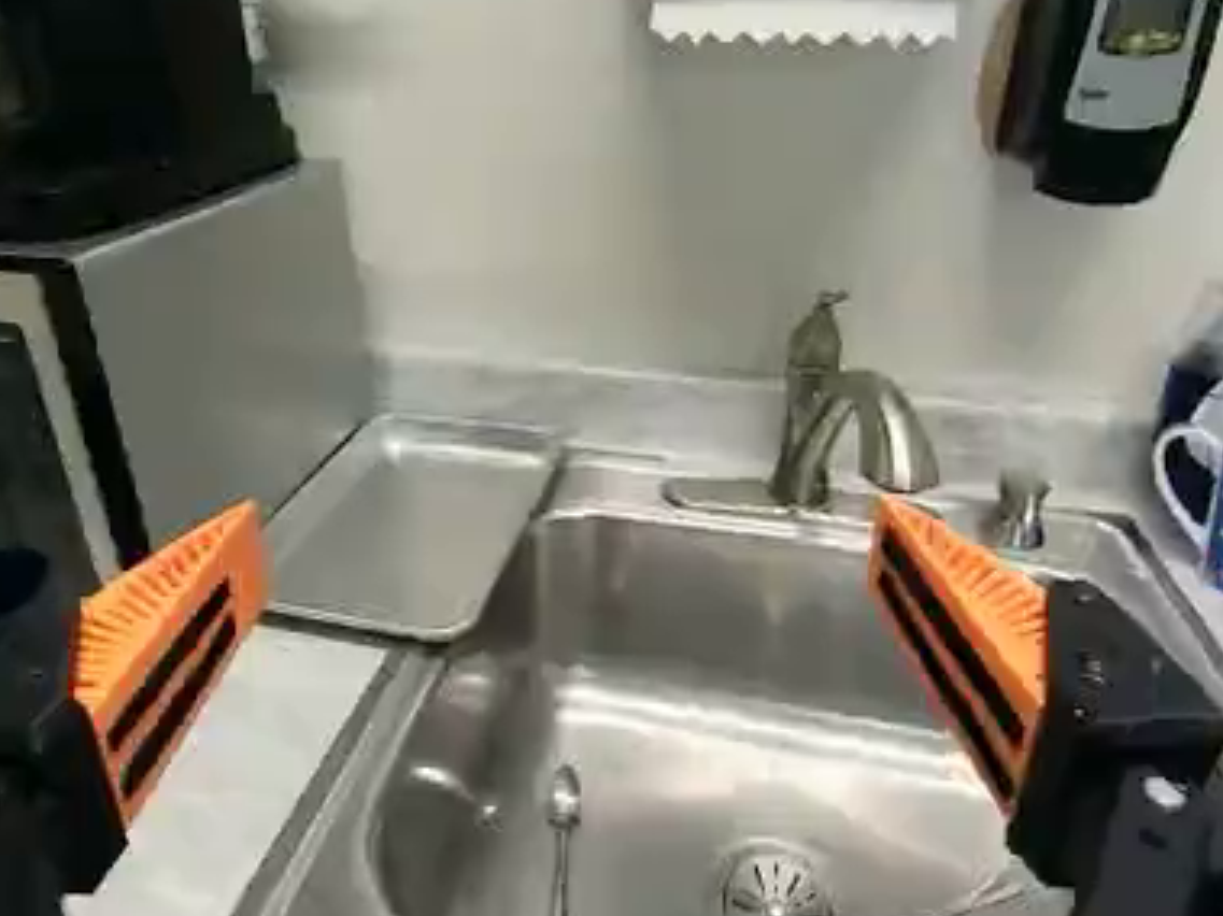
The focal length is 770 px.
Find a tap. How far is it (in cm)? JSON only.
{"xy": [889, 459], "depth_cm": 51.2}
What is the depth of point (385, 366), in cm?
91.7
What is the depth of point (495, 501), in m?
0.789
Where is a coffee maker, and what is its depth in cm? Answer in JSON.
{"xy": [20, 62], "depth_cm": 58.9}
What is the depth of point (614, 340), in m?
0.863
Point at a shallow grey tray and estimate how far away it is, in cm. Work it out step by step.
Pixel: (392, 540)
Endpoints: (289, 503), (515, 541)
Apparent span = √((515 − 289)² + (541 − 503)²) = 229 px
Physical span ≈ 22.7 cm
Distance from the camera = focal length × physical span ÷ apparent span = 770 × 22.7 ÷ 229 = 76.3 cm
